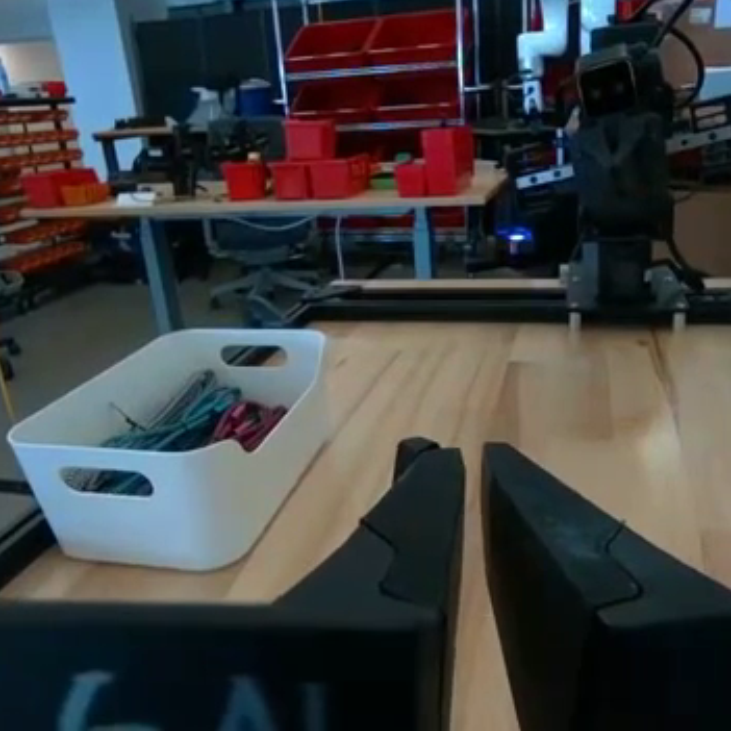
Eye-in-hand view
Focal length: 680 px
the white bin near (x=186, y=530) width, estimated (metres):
0.20
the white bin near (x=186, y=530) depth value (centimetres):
38
